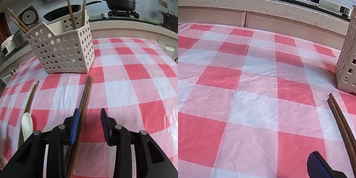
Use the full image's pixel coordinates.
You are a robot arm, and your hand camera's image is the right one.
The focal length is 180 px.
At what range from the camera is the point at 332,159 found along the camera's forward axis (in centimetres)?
17.3

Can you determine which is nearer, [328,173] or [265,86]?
[328,173]

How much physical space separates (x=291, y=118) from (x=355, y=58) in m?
0.156

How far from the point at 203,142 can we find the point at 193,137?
12mm

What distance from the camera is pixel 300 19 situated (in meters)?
0.452

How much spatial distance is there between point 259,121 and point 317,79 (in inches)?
6.53

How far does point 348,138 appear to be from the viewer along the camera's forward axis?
0.201 m

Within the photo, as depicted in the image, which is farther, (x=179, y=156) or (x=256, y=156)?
(x=256, y=156)

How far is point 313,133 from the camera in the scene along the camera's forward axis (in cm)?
20.0

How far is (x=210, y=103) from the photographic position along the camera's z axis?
204 mm

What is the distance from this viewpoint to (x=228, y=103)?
0.689 ft

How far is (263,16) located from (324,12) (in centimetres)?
19.8

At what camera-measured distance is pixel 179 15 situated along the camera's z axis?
456mm

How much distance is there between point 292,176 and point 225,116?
97 mm

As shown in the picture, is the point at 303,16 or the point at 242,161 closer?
the point at 242,161

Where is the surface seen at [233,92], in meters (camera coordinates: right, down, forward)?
(-0.043, 0.004, 0.230)

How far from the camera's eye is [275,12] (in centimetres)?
44.4

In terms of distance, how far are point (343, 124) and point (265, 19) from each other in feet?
1.187

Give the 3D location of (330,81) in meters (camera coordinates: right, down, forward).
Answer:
(0.120, -0.015, 0.318)

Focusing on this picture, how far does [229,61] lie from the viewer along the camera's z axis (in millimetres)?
297

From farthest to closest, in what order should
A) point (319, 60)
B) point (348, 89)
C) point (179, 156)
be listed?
point (319, 60)
point (348, 89)
point (179, 156)

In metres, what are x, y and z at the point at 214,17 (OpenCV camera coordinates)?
(-0.141, -0.207, 0.467)

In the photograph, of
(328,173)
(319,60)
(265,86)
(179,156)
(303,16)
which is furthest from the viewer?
(303,16)
